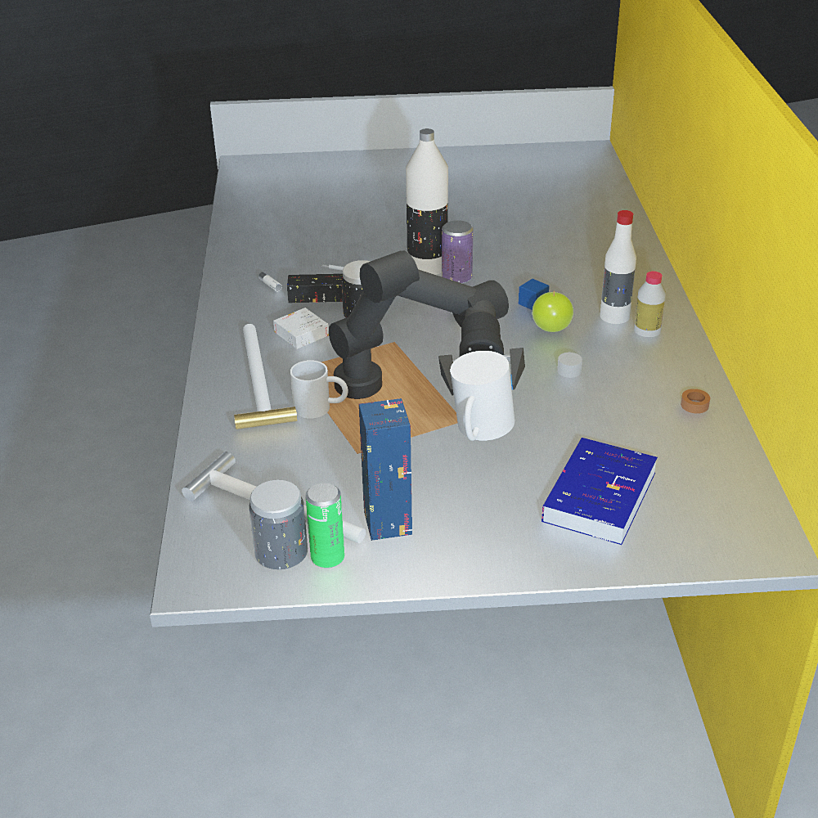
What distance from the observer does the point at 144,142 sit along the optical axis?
168.20 inches

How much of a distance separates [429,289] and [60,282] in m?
2.414

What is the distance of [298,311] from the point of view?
2.379 m

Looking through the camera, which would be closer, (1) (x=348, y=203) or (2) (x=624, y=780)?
(2) (x=624, y=780)

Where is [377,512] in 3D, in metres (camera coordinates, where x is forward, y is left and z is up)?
(1.838, 0.049, -0.161)

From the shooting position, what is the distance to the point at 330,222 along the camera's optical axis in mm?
2752

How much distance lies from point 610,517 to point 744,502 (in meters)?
0.246

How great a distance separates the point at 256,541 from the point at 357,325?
1.530ft

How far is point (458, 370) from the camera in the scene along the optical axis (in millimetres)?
1809

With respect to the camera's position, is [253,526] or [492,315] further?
[492,315]

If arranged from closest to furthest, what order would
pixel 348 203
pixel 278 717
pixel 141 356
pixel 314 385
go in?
1. pixel 314 385
2. pixel 278 717
3. pixel 348 203
4. pixel 141 356

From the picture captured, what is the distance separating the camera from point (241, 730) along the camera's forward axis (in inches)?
98.49

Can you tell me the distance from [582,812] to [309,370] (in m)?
1.028

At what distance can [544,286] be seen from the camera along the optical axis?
7.918 feet

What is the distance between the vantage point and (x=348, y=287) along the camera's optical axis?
234.4cm

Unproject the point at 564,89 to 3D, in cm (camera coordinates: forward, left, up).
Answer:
(302.7, -40.1, 82.1)

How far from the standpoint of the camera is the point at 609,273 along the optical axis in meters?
2.322

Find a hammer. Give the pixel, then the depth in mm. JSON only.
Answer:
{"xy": [260, 390], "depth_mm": 2164}
